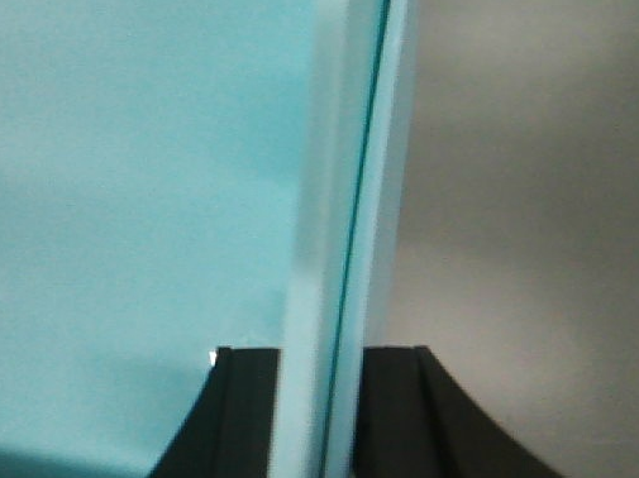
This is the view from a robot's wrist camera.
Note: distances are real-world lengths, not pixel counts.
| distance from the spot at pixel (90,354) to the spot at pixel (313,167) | 149 mm |
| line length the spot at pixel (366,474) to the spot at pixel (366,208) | 42 mm |
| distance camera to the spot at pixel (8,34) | 198 mm |
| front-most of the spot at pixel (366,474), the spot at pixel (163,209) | the spot at pixel (366,474) |
